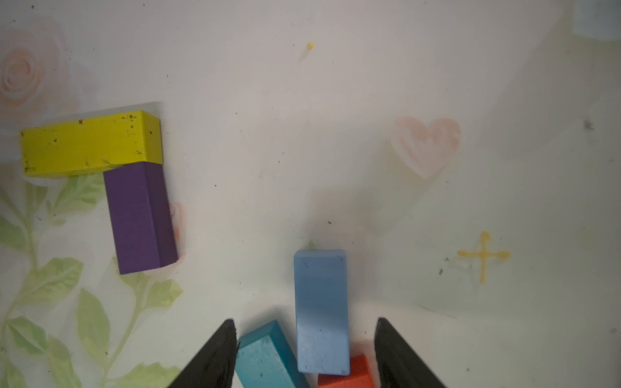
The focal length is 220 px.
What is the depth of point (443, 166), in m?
0.123
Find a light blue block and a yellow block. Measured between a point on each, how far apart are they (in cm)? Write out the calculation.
Light blue block: at (320, 267), depth ~ 12.0 cm
Yellow block: at (85, 146), depth ~ 13.5 cm
Gap in the image plane ~ 15.9 cm
Depth gap = 13.5 - 12.0 = 1.5 cm
Straight-line distance = sqrt(gap in the image plane**2 + depth gap**2) = sqrt(15.9**2 + 1.5**2) = 16.0 cm
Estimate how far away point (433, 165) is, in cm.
12.3
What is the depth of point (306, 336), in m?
0.122
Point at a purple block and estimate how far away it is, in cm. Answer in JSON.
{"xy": [143, 232], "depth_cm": 13.1}
